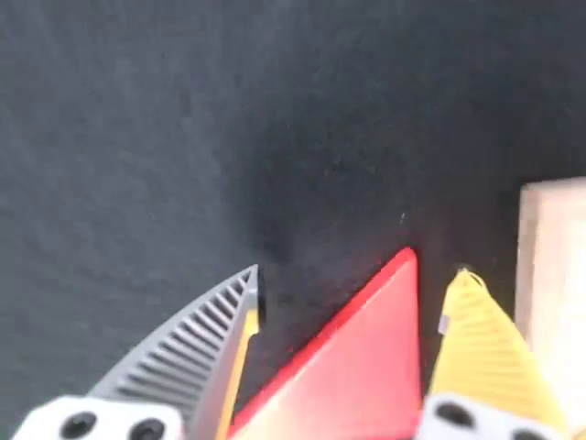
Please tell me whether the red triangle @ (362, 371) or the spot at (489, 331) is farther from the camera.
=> red triangle @ (362, 371)
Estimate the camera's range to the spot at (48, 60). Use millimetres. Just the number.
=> 107
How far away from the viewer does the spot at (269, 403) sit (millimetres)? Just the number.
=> 140
